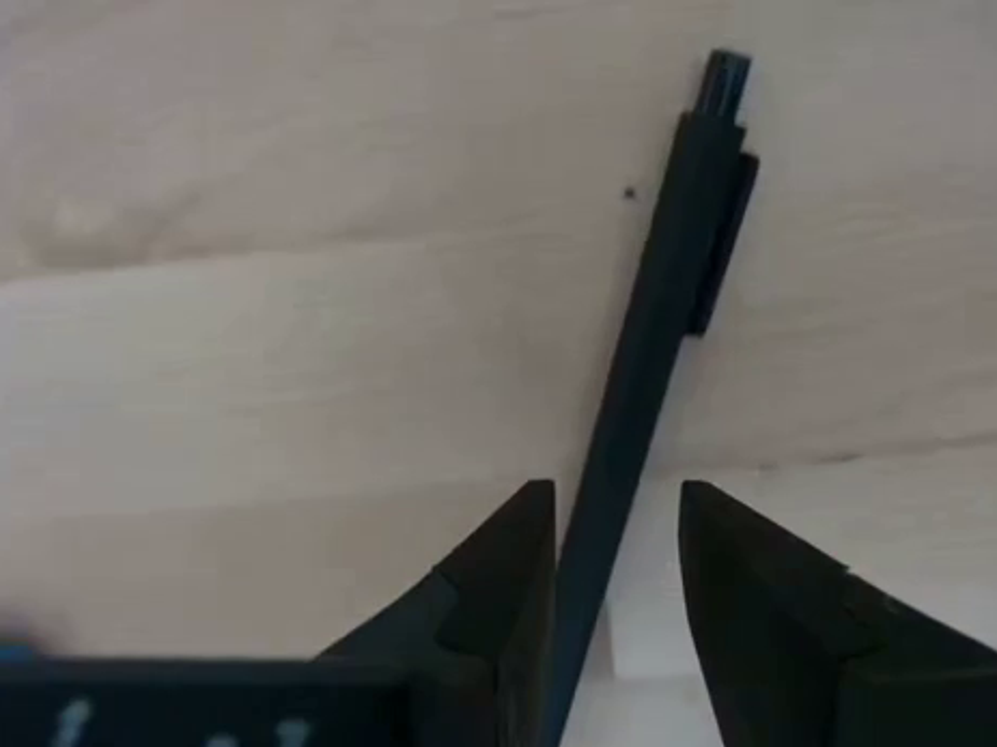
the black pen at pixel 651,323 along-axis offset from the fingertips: 13 millimetres
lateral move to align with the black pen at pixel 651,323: right 3 millimetres
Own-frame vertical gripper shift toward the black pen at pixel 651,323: up
